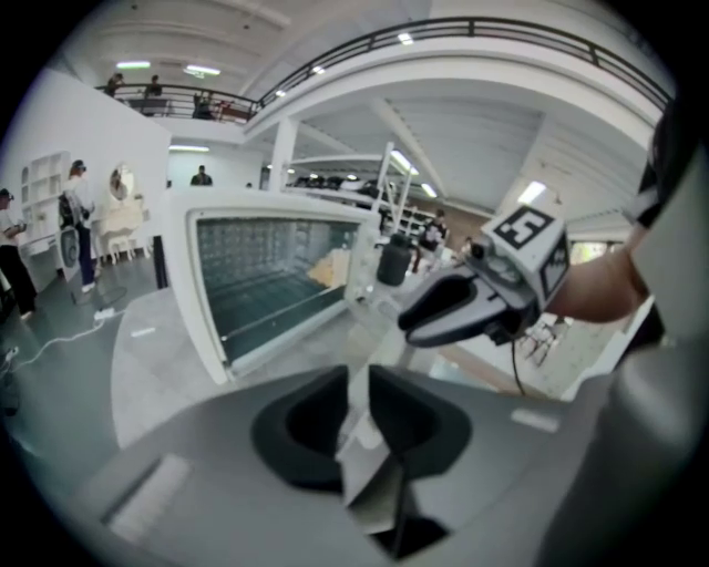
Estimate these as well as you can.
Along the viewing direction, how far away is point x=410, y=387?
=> Roughly 6.7 centimetres.
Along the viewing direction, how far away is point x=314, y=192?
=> Roughly 195.6 centimetres.
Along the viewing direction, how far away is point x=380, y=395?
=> Roughly 8.6 centimetres.
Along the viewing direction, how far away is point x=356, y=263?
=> Roughly 41.8 centimetres.
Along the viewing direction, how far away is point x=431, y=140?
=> Roughly 224.1 centimetres.
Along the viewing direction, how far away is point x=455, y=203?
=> Roughly 497.9 centimetres.
